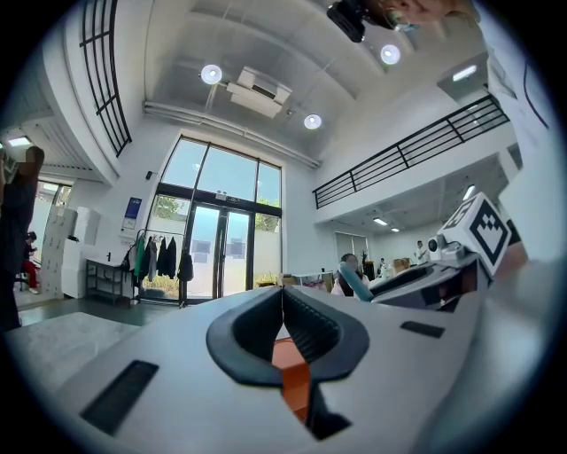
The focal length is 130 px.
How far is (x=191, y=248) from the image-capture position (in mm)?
2673

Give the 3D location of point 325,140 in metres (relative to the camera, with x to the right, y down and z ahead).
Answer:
(1.656, -3.154, 4.448)

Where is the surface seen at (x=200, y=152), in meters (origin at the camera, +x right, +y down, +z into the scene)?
(-2.320, -2.028, 3.217)

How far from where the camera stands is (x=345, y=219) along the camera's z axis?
471.3 centimetres

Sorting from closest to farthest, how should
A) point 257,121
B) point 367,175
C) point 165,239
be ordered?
point 165,239, point 367,175, point 257,121

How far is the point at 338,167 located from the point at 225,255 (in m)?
4.264

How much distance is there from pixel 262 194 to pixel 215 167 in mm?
1587

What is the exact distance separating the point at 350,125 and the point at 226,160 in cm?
418.6

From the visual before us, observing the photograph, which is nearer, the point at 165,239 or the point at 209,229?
the point at 165,239

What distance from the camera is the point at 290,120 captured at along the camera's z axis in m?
4.050

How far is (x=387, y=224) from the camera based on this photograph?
456.6cm

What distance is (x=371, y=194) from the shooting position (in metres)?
2.997

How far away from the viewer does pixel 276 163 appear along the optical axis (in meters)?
4.409

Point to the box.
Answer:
(293, 379)

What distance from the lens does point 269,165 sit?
438.5 cm

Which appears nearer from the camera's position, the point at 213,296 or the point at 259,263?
the point at 213,296

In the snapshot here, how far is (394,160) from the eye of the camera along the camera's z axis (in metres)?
2.573

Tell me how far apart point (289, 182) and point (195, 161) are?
2891mm
